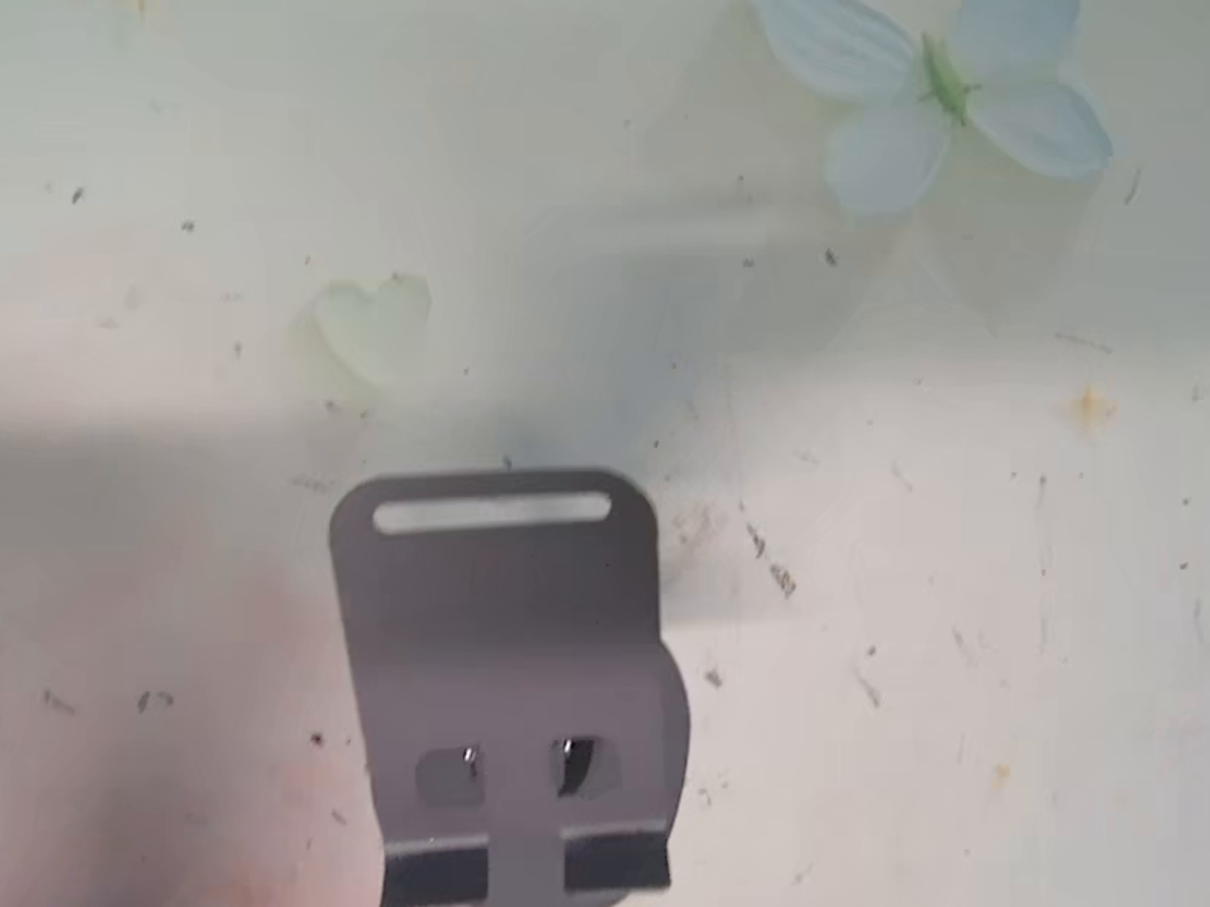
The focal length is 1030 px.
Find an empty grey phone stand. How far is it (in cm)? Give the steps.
Location: (501, 679)
Opposite edges: (359, 716), (679, 671)
Size in the image = √((679 − 359)² + (716 − 671)²) = 323 px
Real size ≈ 6.3 cm
Depth = focal length × real size / size in the image = 1030 × 6.3 / 323 = 20.1 cm
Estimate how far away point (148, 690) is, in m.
0.28
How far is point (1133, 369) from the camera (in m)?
0.30
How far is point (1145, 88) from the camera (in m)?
0.32
